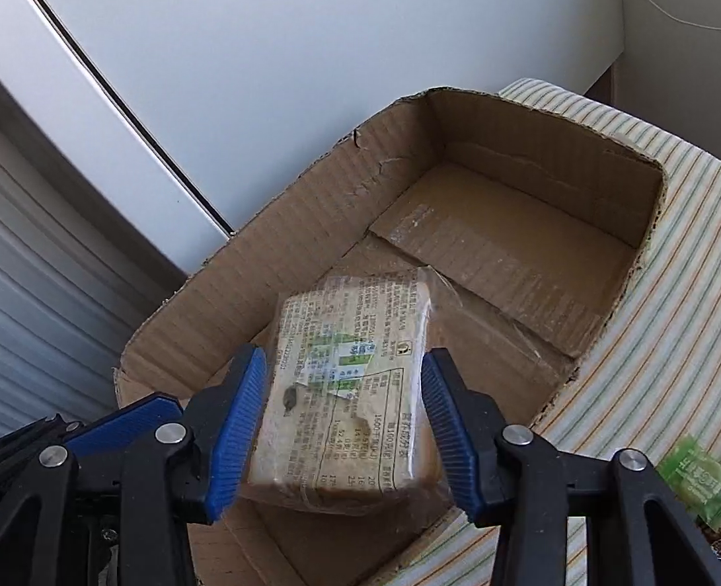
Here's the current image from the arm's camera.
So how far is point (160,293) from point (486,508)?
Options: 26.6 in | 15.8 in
15.8 in
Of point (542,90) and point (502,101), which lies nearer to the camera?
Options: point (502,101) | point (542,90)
point (502,101)
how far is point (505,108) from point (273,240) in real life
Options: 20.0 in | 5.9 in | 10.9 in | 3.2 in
5.9 in
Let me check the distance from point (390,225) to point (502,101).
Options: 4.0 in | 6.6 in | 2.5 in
4.0 in
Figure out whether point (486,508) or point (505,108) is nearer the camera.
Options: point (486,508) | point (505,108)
point (486,508)
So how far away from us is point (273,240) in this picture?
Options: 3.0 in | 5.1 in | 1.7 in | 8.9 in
8.9 in
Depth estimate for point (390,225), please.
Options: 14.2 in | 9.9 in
9.9 in
